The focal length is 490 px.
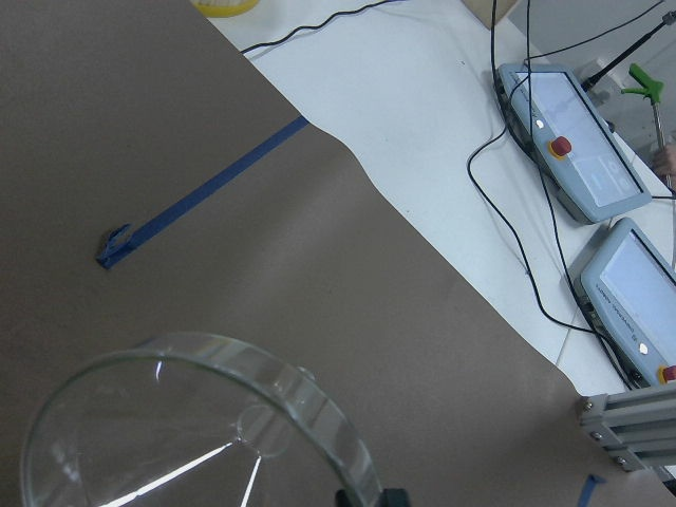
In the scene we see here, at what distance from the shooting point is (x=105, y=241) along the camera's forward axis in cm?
28.2

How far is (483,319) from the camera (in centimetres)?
41.7

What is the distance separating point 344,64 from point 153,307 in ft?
1.618

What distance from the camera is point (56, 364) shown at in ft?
0.791

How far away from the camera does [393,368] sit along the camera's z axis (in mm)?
344

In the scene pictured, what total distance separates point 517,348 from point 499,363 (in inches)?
1.36

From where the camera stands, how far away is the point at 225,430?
24.3 cm

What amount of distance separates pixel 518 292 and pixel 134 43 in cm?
49.5

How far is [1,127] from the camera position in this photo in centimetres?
27.8

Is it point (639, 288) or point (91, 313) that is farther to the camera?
point (639, 288)

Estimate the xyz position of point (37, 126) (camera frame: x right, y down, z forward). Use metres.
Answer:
(-0.178, -0.076, 0.289)

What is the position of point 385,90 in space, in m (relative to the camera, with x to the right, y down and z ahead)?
(0.065, -0.229, 0.680)

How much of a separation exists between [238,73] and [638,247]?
0.675 metres

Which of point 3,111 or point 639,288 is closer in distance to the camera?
point 3,111

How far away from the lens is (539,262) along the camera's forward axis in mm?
665

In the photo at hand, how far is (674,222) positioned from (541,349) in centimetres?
50.7

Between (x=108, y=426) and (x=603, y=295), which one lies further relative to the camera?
(x=603, y=295)

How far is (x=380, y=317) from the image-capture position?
358 millimetres

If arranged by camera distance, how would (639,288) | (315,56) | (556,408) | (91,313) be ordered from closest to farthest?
(91,313), (556,408), (315,56), (639,288)

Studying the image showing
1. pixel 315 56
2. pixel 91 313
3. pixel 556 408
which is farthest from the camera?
pixel 315 56

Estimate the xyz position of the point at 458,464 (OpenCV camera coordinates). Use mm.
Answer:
(84, 145, 341)

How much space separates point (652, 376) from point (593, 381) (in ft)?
0.366

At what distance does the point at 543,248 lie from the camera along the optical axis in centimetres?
68.2
